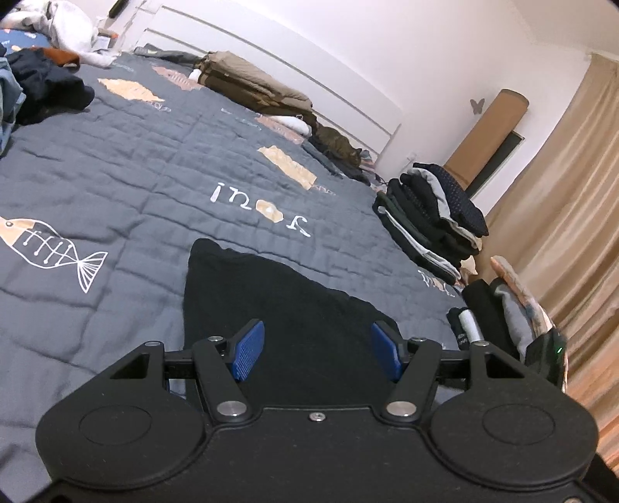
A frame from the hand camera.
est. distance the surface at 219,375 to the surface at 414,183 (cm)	100.6
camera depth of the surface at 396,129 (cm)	184.0
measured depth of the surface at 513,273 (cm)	53.1
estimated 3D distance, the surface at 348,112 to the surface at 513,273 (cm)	150.9
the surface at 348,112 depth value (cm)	167.9
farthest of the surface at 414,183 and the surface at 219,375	surface at 414,183
